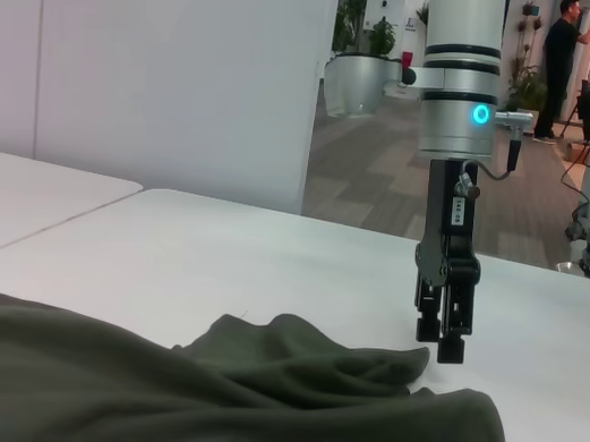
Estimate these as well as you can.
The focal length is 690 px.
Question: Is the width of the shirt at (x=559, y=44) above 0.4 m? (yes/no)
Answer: no

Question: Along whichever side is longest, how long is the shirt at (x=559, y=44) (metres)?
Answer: 0.48

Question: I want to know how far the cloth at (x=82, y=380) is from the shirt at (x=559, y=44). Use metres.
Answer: 5.05

